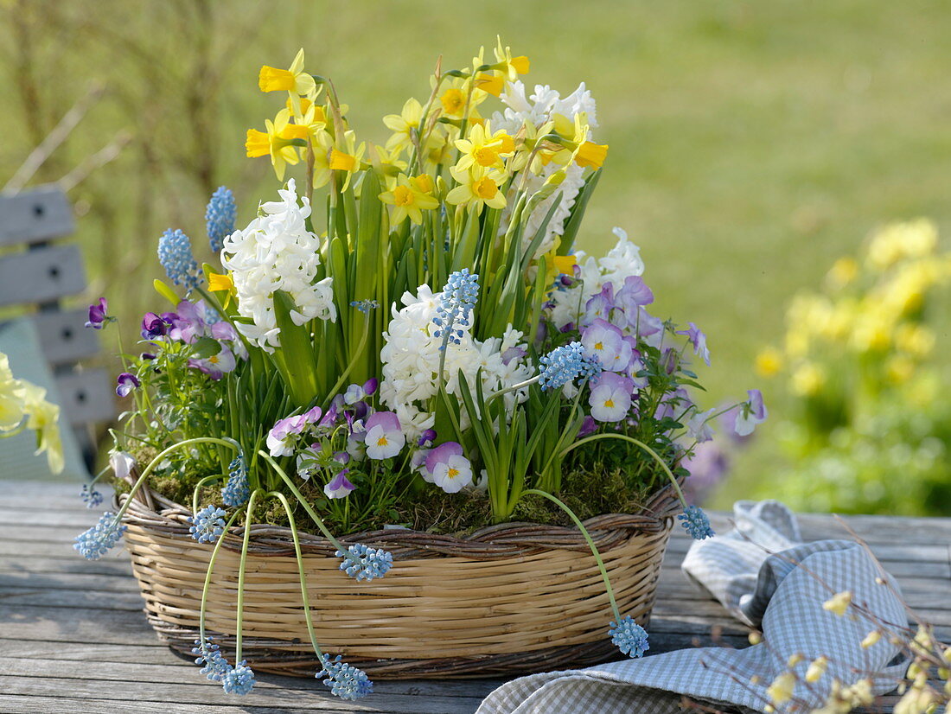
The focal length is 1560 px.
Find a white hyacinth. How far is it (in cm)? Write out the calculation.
Location: (536, 117)
Edges: (542, 86), (552, 247)
Span in the image = √((552 − 542)² + (247 − 86)²) = 161 px
Real span ≈ 13.0 cm
Distance from the camera = focal length × real span ÷ span in the image = 1560 × 13.0 ÷ 161 = 126.0 cm
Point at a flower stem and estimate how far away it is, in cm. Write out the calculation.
Location: (300, 570)
Edges: (278, 491), (321, 659)
Span in the image = √((321 − 278)² + (659 − 491)²) = 173 px
Real span ≈ 12.9 cm
Distance from the camera = focal length × real span ÷ span in the image = 1560 × 12.9 ÷ 173 = 116.3 cm
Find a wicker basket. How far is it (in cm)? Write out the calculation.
Location: (416, 598)
Edges: (142, 590), (652, 594)
Span in the image = √((652 − 142)² + (594 − 590)²) = 510 px
Real span ≈ 39.4 cm
Distance from the camera = focal length × real span ÷ span in the image = 1560 × 39.4 ÷ 510 = 120.5 cm
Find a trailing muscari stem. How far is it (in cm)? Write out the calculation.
Location: (330, 666)
Edges: (273, 493), (349, 698)
Span in the image = √((349 − 273)² + (698 − 493)²) = 219 px
Real span ≈ 15.6 cm
Distance from the camera = focal length × real span ÷ span in the image = 1560 × 15.6 ÷ 219 = 111.1 cm
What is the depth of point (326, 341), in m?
1.20
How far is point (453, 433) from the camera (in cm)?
119.2
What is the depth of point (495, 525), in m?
1.17
